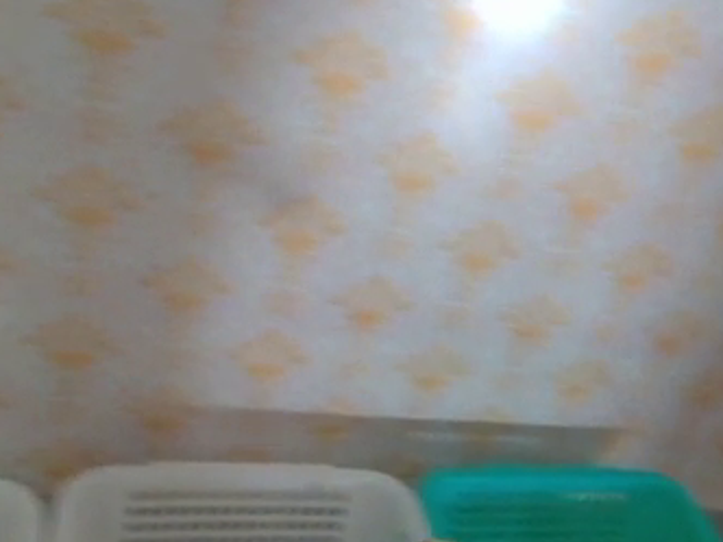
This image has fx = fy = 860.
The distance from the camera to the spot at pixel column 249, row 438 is seven hundred twenty-seven millimetres.
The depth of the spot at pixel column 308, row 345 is six hundred eighty millimetres.
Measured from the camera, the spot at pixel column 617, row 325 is seven hundred twenty-nine millimetres away.
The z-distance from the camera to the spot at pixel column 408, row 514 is six hundred fifty-four millimetres.
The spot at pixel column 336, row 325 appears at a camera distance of six hundred seventy-four millimetres.
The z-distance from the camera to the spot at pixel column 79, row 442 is six hundred ninety-six millimetres.
